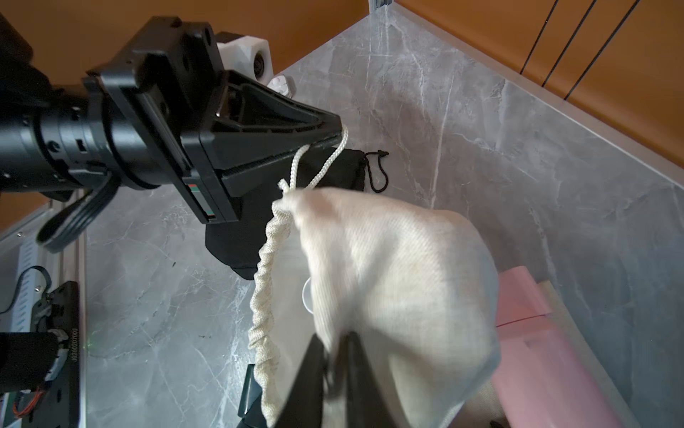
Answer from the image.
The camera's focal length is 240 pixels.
**Question:** How far must I translate sideways so my jaws align with the pink hair dryer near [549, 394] in cm?
**Answer:** 14.5 to the right

**Question:** How much reach is still needed along the approach axis to get level with the pink hair dryer in cm? Digits only.
**Answer:** 3.2

**Question:** vertical gripper-frame offset to the pink hair dryer in cm?
**Answer:** 9.0 down

